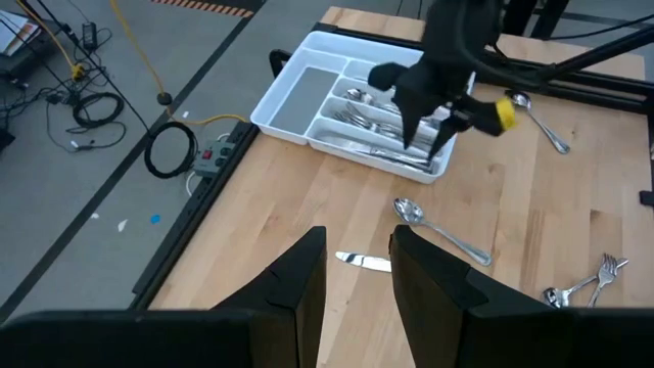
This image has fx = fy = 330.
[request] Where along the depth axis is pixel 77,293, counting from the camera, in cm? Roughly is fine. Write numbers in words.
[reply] one hundred forty-six centimetres
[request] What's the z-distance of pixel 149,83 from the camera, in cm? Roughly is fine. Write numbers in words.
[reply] two hundred sixteen centimetres
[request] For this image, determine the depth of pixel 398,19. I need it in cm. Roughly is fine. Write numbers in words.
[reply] eighty-six centimetres
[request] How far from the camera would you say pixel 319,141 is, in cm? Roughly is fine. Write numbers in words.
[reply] sixty-three centimetres
